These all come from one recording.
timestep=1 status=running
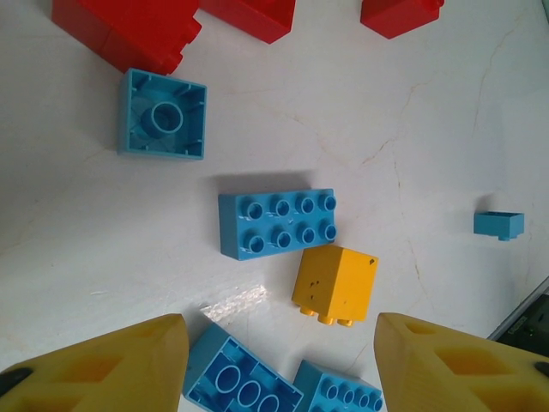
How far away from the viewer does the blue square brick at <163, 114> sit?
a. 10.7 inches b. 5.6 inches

b. 5.6 inches

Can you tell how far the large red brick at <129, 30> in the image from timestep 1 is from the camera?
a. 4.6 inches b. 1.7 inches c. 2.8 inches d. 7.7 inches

a. 4.6 inches

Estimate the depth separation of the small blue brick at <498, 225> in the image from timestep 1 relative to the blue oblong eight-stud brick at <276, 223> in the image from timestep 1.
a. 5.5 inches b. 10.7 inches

a. 5.5 inches

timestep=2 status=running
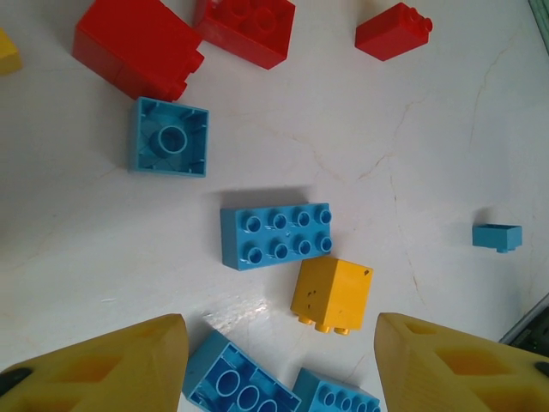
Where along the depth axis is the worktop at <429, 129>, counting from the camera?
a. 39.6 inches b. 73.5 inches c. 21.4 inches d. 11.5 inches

d. 11.5 inches

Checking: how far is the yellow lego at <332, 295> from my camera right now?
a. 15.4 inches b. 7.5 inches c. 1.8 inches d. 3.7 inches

b. 7.5 inches

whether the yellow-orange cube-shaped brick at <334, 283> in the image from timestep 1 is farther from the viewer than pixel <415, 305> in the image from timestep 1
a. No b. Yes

a. No

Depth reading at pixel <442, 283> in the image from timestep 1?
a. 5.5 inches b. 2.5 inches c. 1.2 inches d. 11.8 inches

d. 11.8 inches

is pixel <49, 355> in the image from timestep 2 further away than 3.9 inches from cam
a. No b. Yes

a. No

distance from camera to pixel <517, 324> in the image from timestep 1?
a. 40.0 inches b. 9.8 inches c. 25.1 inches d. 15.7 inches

d. 15.7 inches

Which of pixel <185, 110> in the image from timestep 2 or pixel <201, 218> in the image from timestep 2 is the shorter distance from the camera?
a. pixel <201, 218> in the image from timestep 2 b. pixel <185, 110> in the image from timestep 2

b. pixel <185, 110> in the image from timestep 2

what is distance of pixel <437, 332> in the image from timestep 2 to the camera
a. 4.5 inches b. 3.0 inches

b. 3.0 inches

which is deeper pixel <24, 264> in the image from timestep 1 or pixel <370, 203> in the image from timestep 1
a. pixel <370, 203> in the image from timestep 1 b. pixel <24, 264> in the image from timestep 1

a. pixel <370, 203> in the image from timestep 1

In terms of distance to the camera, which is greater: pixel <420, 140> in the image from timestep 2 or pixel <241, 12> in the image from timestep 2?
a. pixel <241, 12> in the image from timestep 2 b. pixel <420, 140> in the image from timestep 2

b. pixel <420, 140> in the image from timestep 2

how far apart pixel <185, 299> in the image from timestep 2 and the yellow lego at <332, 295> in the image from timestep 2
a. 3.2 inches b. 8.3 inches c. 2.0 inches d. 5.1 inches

a. 3.2 inches

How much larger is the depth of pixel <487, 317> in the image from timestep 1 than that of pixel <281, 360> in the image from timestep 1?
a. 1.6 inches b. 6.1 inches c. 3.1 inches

b. 6.1 inches

